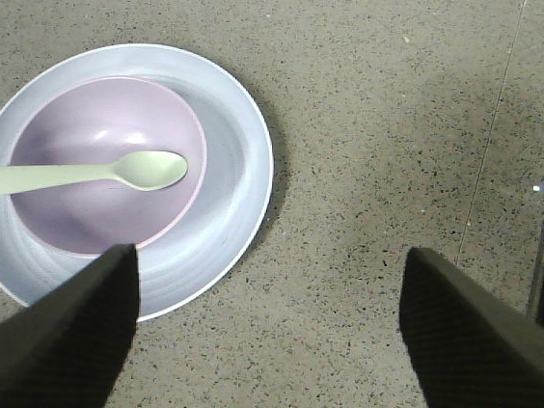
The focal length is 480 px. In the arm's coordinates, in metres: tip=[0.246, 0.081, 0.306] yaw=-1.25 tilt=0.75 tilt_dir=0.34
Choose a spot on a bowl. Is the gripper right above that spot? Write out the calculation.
Bowl: at (108, 118)
Going straight down, the gripper lands at: (273, 326)
Offset right in the image: about -0.130 m
Offset up in the image: about 0.150 m
Image right, in the arm's axes = (cos(yaw), sin(yaw)) = (cos(-1.25), sin(-1.25)) = (0.315, -0.949)
Image up, in the arm's axes = (-sin(yaw), cos(yaw)) = (0.949, 0.315)
Move = offset right * image right + offset up * image up = -0.130 * (0.315, -0.949) + 0.150 * (0.949, 0.315) = (0.101, 0.171) m
New position = tip + move = (0.246, 0.081) + (0.101, 0.171) = (0.347, 0.252) m
Length of the move = sqrt(0.101^2 + 0.171^2) = 0.199 m
Lined up (within 0.02 m)? 0.199 >= 0.02, so no
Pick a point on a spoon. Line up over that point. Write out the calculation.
Spoon: at (147, 171)
Going straight down, the gripper lands at: (273, 326)
Offset right in the image: about -0.096 m
Offset up in the image: about 0.108 m
Image right, in the arm's axes = (cos(yaw), sin(yaw)) = (cos(-1.25), sin(-1.25)) = (0.315, -0.949)
Image up, in the arm's axes = (-sin(yaw), cos(yaw)) = (0.949, 0.315)
Move = offset right * image right + offset up * image up = -0.096 * (0.315, -0.949) + 0.108 * (0.949, 0.315) = (0.072, 0.125) m
New position = tip + move = (0.246, 0.081) + (0.072, 0.125) = (0.318, 0.206) m
Length of the move = sqrt(0.072^2 + 0.125^2) = 0.144 m
Lined up already (within 0.02 m)? 0.144 >= 0.02, so no
